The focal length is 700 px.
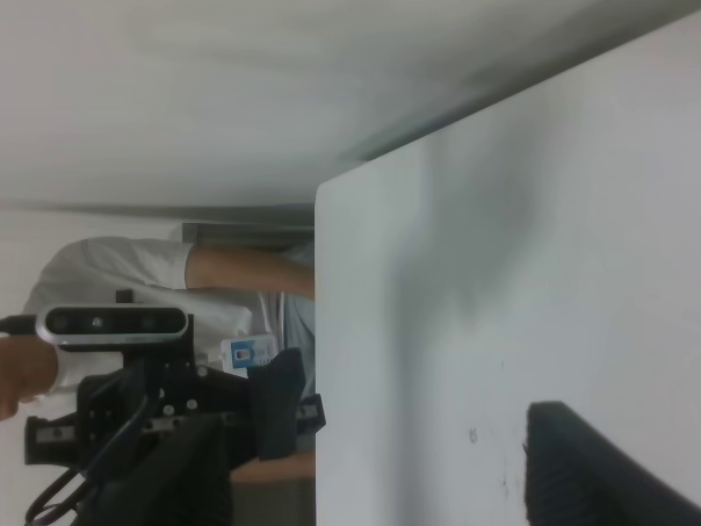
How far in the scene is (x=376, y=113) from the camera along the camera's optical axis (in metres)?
0.593

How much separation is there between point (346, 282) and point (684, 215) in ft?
1.650

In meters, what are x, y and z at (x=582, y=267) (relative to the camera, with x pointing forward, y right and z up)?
(0.349, 0.115, -0.002)

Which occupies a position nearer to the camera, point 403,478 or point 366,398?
point 403,478

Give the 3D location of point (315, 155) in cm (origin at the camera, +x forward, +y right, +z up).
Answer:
(73.1, -3.7, 11.3)

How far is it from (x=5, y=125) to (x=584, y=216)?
0.524m

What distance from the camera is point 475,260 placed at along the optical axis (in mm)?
469

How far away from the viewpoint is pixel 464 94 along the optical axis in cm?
54.6

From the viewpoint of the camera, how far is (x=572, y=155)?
0.355 m

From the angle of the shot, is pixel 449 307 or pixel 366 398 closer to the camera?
pixel 449 307

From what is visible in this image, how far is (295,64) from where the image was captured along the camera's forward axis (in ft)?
1.590

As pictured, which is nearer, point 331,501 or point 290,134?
point 290,134

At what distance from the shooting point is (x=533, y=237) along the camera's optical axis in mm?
394

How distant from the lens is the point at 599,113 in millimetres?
335

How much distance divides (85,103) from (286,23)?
23.2 cm

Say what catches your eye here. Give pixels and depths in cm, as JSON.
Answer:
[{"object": "person", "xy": [151, 273], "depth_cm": 104.5}]

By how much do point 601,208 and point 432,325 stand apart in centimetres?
22.5

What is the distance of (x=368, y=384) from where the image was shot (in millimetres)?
684
